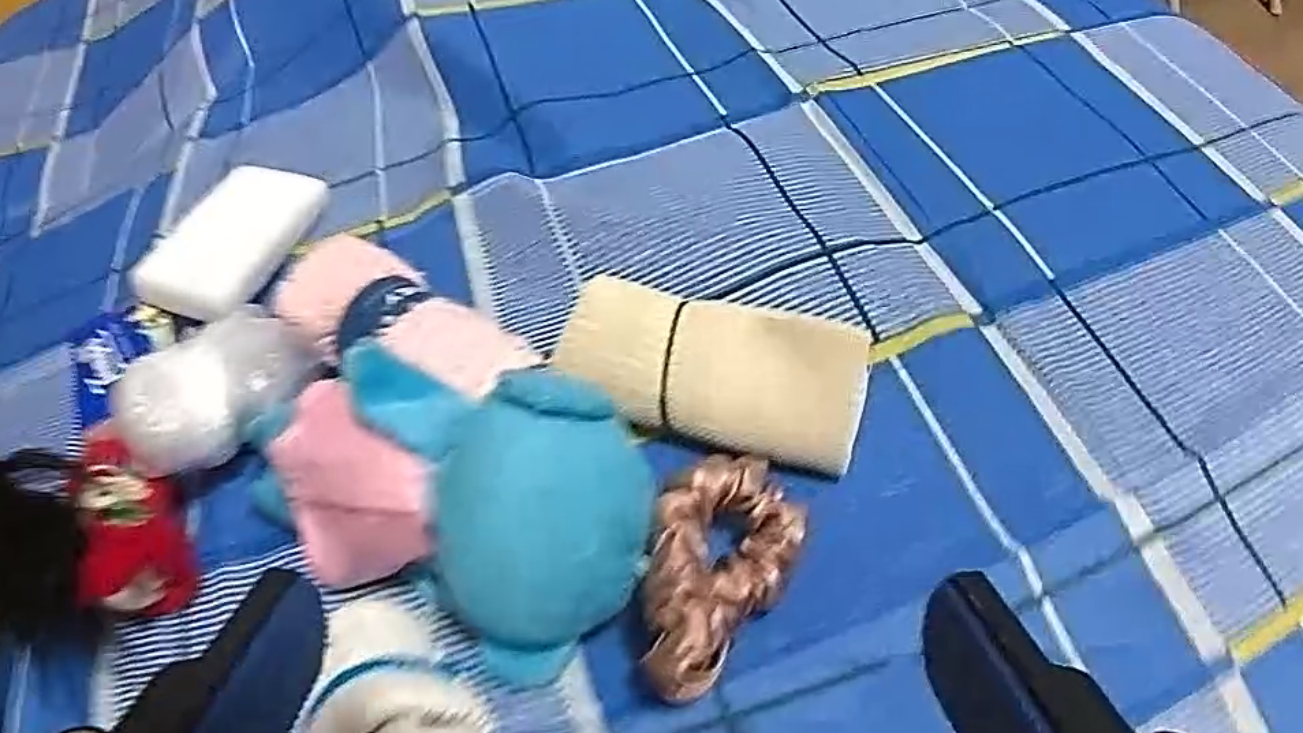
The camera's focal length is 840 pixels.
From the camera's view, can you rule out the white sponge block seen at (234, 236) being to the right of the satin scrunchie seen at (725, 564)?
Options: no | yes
yes

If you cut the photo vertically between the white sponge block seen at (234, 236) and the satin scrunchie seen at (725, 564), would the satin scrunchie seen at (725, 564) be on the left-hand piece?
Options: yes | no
no

